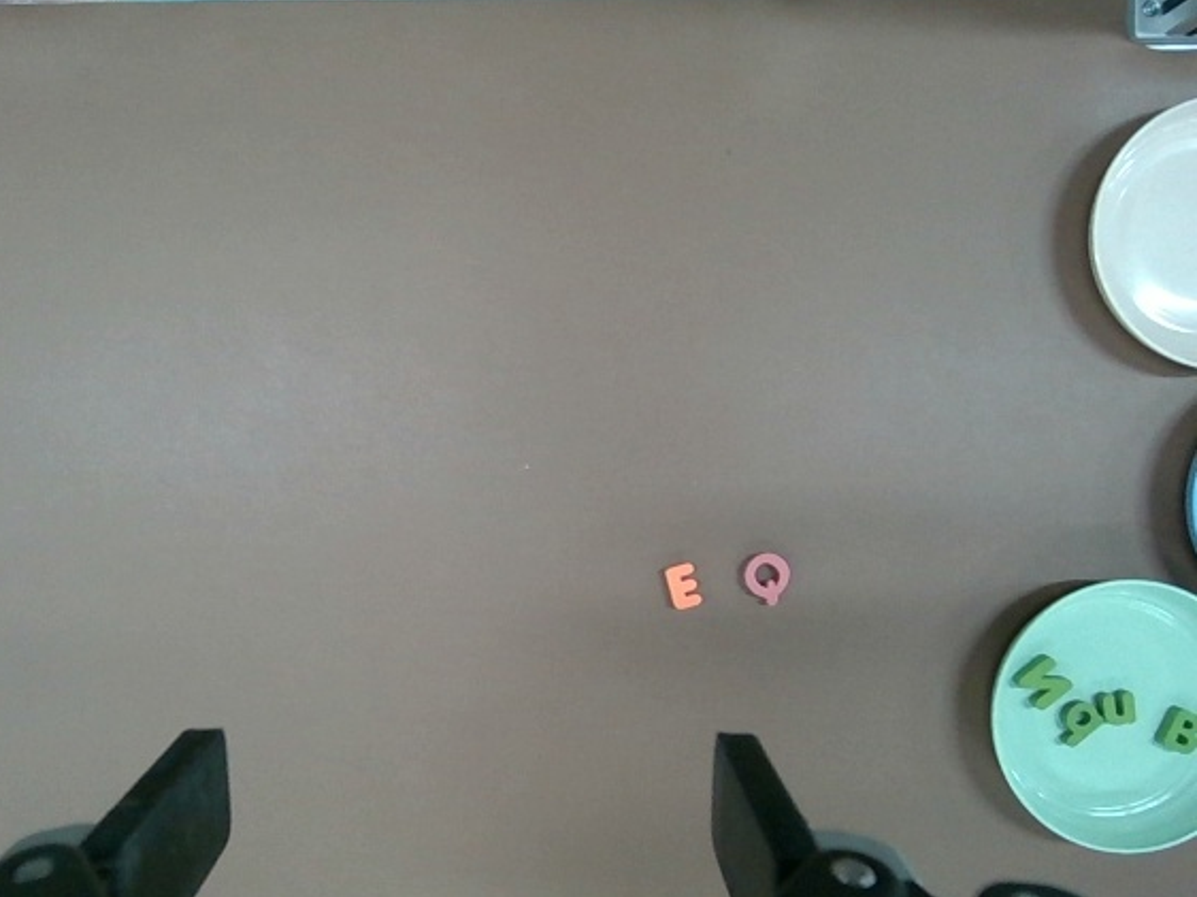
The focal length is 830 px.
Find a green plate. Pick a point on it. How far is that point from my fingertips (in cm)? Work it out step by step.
Where the fingertips would meet: at (470, 779), depth ≈ 16.4 cm
Green plate: at (1119, 789), depth ≈ 61.5 cm
Ahead = object depth − fingertip depth = 61.5 − 16.4 = 45.1 cm
Right of the fingertips ≈ 45.9 cm
Down from the fingertips ≈ 18.0 cm
Distance = √(ahead² + right² + down²) = √(45.1² + 45.9² + 18.0²) = 66.8 cm
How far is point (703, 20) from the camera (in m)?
0.612
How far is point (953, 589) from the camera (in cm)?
61.8
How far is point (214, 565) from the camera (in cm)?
61.4
